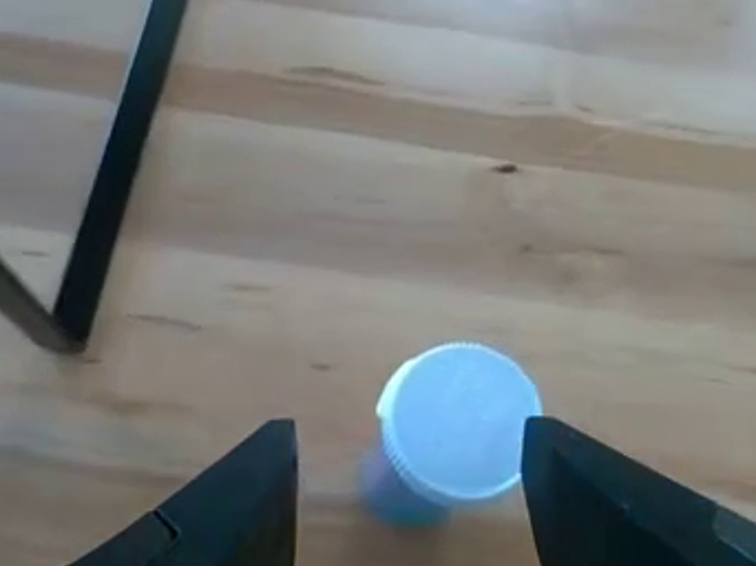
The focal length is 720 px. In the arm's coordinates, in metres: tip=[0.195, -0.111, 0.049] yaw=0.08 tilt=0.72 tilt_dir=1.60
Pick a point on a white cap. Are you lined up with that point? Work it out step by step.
White cap: pixel (458, 423)
Spot straight below the gripper: (420, 450)
Error right in the image ≈ 0.006 m
Error up in the image ≈ 0.005 m
Image right, in the arm's axes = (cos(yaw), sin(yaw)) = (cos(0.08), sin(0.08)) = (0.997, 0.080)
Image up, in the arm's axes = (-sin(yaw), cos(yaw)) = (-0.080, 0.997)
Move = error right · image right + error up · image up = 0.006 · (0.997, 0.080) + 0.005 · (-0.080, 0.997) = (0.006, 0.005) m
Target = tip + move = (0.195, -0.111) + (0.006, 0.005) = (0.201, -0.106) m
Distance to move = √(0.006² + 0.005²) = 0.008 m
Lined up (within 0.02 m)? 0.008 < 0.02, so yes
